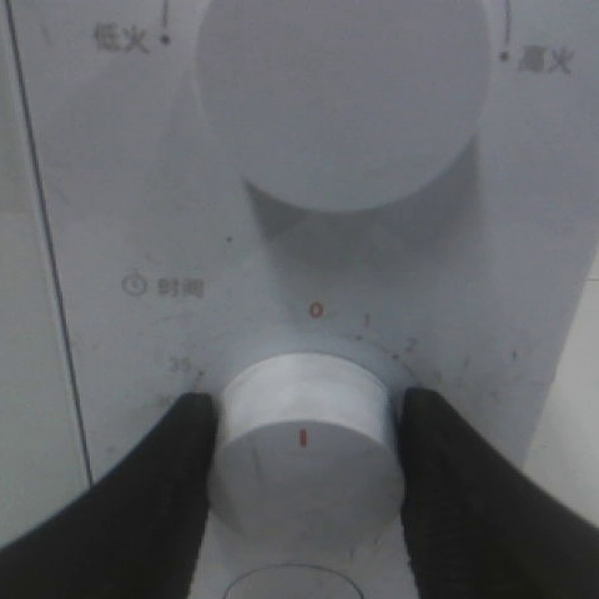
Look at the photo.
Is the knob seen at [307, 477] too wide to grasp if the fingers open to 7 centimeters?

no

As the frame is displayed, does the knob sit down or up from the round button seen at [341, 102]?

down

